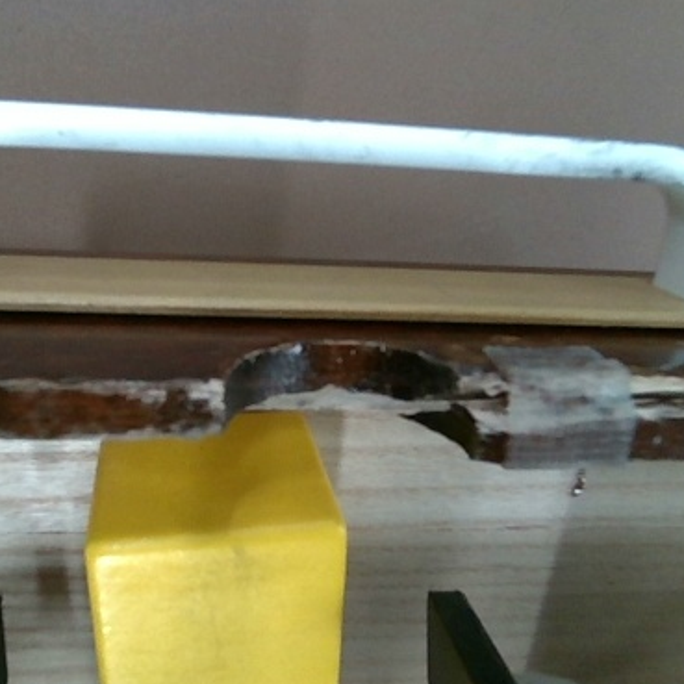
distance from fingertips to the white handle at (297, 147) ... 10.3 centimetres
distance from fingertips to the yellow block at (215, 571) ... 3.4 centimetres
